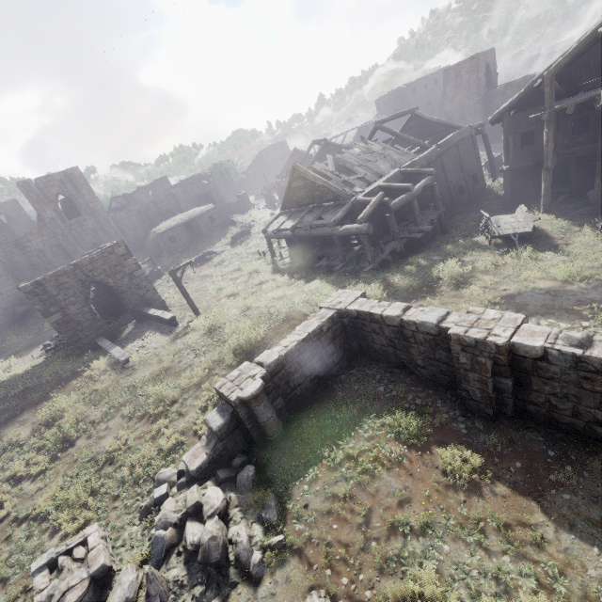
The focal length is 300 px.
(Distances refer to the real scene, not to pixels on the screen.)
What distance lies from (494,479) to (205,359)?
1113 centimetres

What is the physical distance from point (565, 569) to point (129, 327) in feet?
74.8

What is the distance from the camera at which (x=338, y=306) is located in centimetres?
1084

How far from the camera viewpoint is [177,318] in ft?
66.8

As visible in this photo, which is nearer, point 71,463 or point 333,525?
point 333,525

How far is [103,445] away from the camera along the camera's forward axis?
11000mm

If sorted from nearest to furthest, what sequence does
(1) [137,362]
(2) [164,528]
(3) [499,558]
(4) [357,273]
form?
(3) [499,558], (2) [164,528], (1) [137,362], (4) [357,273]

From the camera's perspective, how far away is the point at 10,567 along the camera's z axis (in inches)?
301

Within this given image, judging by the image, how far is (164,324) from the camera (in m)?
18.6

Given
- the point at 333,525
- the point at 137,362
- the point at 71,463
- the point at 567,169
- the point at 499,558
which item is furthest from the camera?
the point at 567,169

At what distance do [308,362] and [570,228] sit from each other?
53.6ft

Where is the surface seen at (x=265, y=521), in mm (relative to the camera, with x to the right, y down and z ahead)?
(-807, 5047, 6887)

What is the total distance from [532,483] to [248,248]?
27.7 meters

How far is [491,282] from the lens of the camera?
1348cm

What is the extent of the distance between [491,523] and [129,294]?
2142 centimetres

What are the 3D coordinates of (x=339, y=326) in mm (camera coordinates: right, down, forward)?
(1376, 935, 10875)

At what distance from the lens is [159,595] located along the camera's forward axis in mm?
6070

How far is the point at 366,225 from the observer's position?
54.0ft

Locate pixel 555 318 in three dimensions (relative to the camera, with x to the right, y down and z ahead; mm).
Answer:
(8876, 607, 10500)

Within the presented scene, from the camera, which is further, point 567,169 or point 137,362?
point 567,169

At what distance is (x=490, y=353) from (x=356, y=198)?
14.4 m

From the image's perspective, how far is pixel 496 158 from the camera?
30562mm

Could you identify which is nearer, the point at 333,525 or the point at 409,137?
the point at 333,525
